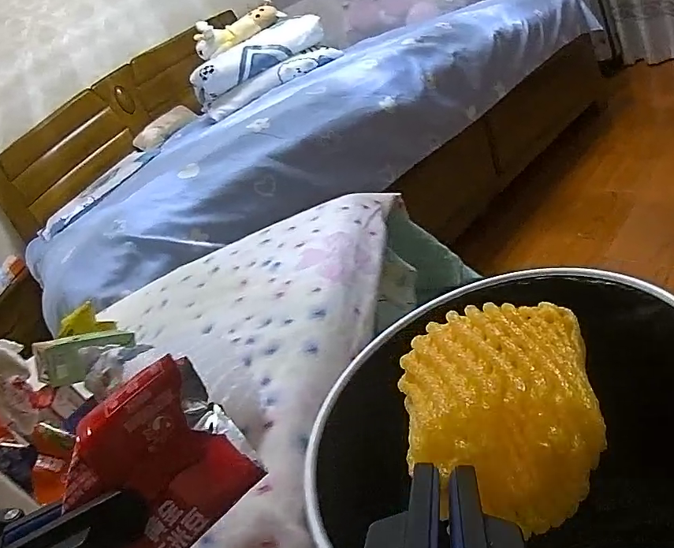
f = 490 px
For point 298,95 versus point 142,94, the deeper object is point 142,94.
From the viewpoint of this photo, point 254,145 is 77.0 cm away.
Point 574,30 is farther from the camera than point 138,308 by 77.2 cm.
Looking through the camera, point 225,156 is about 76.1 cm away.
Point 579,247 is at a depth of 92.2 cm.
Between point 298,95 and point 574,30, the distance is 95.8 cm.
